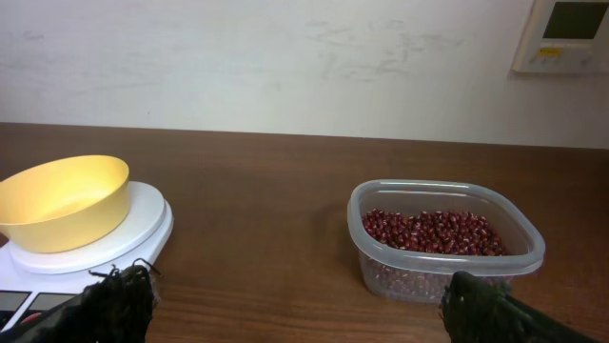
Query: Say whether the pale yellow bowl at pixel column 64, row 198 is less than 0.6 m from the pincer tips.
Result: yes
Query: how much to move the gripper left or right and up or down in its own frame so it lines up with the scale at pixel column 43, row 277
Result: 9.1 in left, 5.1 in down.
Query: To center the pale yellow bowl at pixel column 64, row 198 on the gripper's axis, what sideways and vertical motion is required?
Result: 10.4 in left, 3.8 in down.
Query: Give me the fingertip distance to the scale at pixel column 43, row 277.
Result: Roughly 11.7 in.
